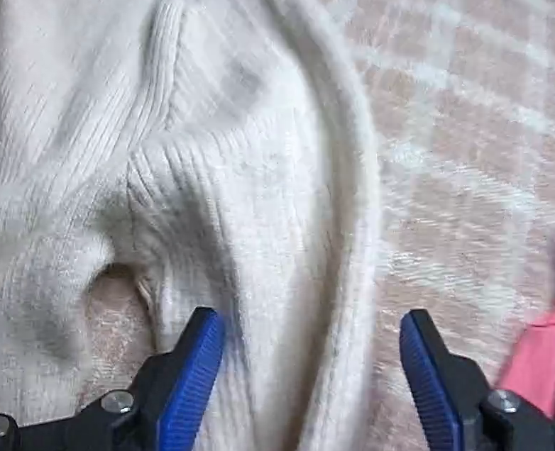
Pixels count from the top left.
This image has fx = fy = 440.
- Please compare the spot at pixel 302,213 and the checked cloth at pixel 486,28 and say which is nearer to the camera.
- The spot at pixel 302,213
- How far does the spot at pixel 155,297 lie from the point of view of this shot?
- 139 mm
- Is the spot at pixel 541,353 or the spot at pixel 303,93 the nearer one?
- The spot at pixel 541,353
- How far does the camera sit from the spot at pixel 358,101?
- 158 mm
